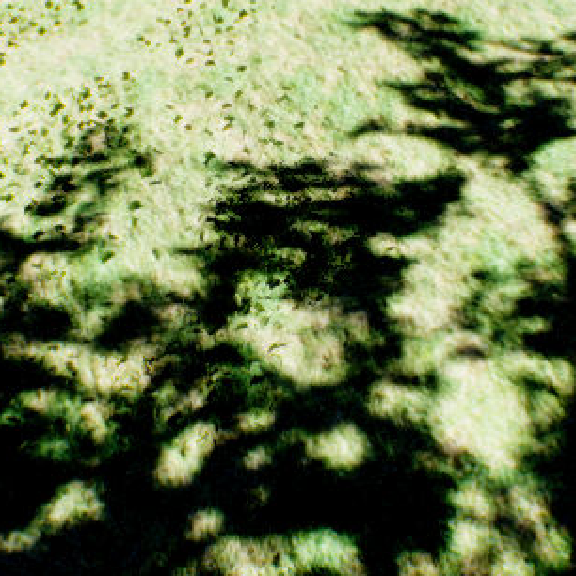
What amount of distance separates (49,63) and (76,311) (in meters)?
3.75

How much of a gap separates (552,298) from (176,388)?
3.02 m

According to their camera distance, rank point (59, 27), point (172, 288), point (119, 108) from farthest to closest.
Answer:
1. point (59, 27)
2. point (119, 108)
3. point (172, 288)

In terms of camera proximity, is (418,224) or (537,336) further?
(418,224)

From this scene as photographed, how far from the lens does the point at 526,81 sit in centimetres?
640

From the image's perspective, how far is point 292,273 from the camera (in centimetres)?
517

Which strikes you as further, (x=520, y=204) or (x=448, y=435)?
(x=520, y=204)

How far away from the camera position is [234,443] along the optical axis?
447 cm

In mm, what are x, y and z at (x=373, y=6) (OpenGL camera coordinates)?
(1007, 3351, -6717)

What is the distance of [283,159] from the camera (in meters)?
5.73

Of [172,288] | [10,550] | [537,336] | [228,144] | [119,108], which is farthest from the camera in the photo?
[119,108]

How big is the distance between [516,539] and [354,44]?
4.92 meters

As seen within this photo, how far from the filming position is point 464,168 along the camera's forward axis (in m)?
5.76

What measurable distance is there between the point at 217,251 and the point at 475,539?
2.92m

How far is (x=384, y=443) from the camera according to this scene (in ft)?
14.5

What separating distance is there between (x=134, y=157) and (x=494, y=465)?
4058 millimetres

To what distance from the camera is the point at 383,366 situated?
4.72 metres

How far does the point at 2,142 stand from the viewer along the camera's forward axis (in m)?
6.13

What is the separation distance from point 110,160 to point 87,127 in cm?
70

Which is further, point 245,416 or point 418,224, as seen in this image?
point 418,224

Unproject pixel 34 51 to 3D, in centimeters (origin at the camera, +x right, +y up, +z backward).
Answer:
(-321, 299, -715)

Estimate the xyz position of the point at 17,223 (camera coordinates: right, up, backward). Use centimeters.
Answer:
(-253, 63, -554)

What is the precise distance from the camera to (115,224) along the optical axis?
532cm
